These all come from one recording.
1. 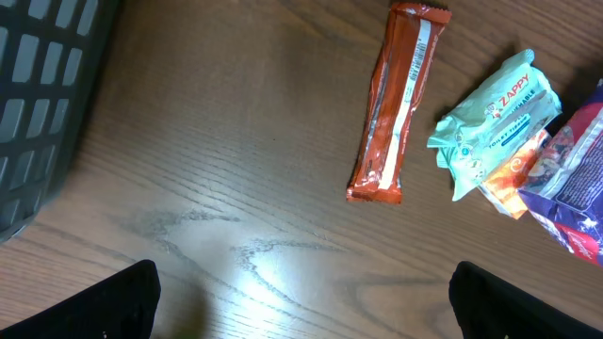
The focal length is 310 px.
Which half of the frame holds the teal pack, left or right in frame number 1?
Right
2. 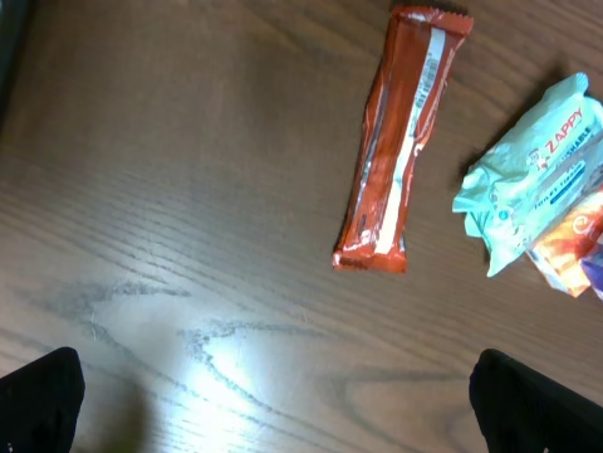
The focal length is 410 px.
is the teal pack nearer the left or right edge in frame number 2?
Right
